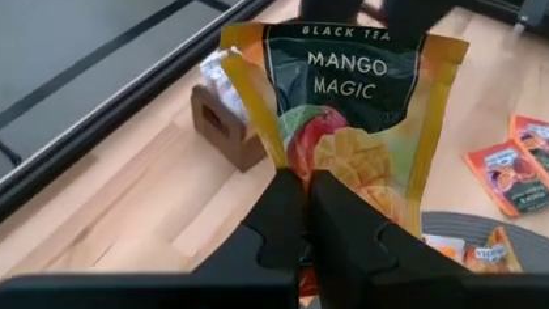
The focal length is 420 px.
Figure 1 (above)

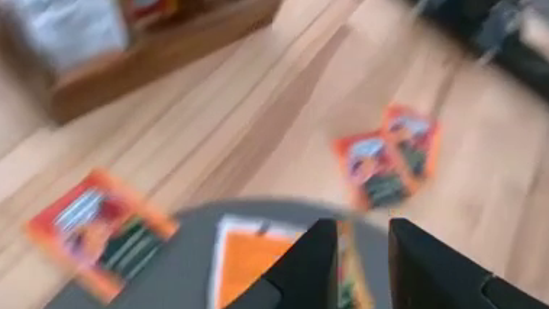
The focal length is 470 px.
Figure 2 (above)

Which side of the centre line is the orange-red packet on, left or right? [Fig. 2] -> left
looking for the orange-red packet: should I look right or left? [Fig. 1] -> right
